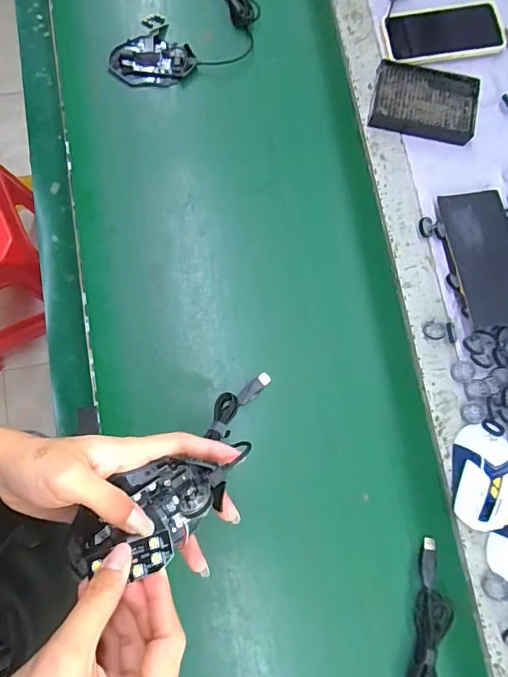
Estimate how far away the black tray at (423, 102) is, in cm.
62.0
